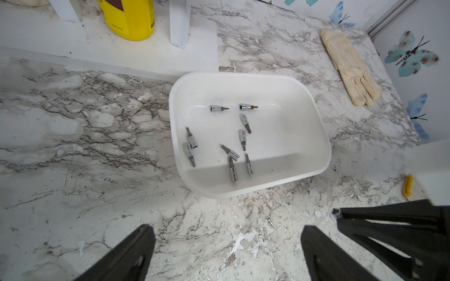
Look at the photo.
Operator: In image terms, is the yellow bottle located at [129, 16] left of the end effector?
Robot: yes
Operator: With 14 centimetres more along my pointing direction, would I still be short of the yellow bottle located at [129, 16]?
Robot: yes
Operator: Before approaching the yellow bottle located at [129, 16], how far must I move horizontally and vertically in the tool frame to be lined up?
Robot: 13.6 centimetres left / 13.7 centimetres up
